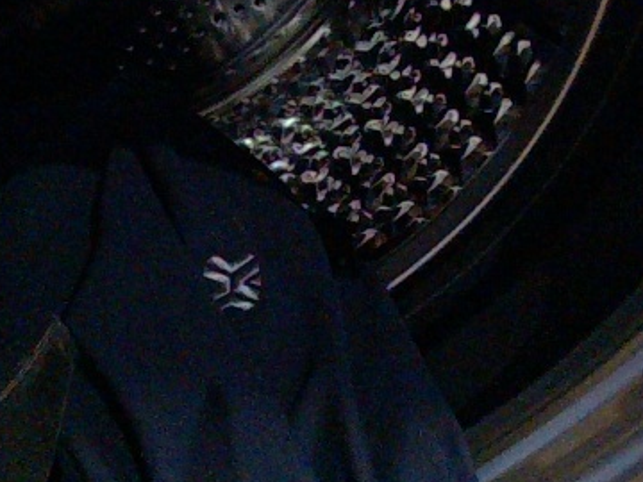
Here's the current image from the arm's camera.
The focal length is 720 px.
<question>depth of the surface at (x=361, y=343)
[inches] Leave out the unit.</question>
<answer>12.3</answer>
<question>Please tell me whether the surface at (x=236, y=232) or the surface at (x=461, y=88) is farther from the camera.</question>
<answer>surface at (x=461, y=88)</answer>
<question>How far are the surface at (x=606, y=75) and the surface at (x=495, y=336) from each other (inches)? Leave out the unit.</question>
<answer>4.5</answer>
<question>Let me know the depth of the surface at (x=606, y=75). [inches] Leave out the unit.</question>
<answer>10.5</answer>
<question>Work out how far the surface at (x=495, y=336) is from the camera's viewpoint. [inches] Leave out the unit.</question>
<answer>12.1</answer>
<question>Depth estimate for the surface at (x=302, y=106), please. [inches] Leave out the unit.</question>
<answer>23.1</answer>
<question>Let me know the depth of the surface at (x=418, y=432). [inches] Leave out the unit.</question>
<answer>11.1</answer>
